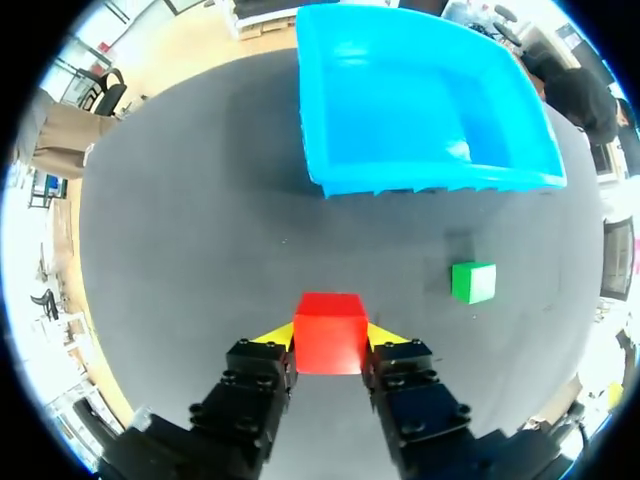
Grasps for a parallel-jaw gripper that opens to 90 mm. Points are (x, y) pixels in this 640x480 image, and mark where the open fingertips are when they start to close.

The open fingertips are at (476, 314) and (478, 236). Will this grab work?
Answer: Yes

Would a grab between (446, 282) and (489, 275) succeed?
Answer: Yes

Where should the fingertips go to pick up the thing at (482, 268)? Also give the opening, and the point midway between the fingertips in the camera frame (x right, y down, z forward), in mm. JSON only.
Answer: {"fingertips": [[463, 309], [470, 247]], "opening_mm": 56, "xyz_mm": [121, 30, 154]}

